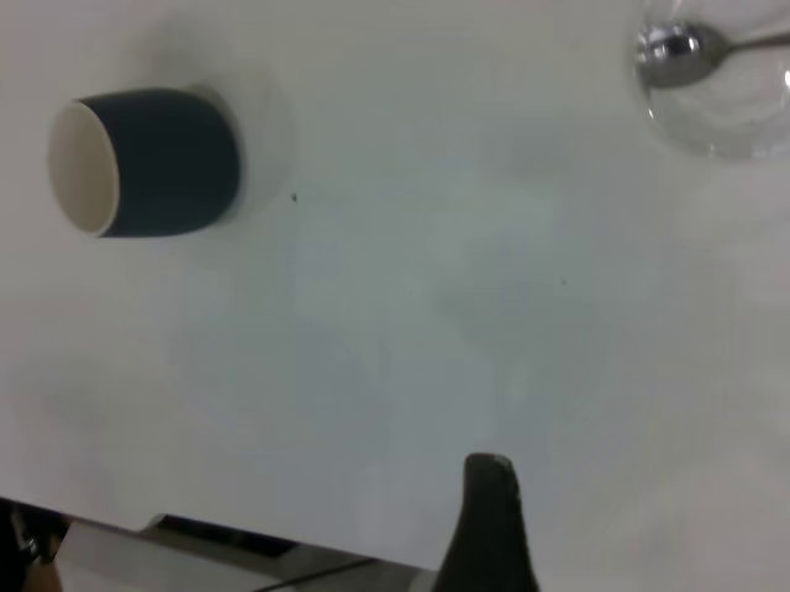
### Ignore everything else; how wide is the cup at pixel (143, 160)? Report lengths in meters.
0.114 meters.

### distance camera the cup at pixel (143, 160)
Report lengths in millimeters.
425 millimeters.

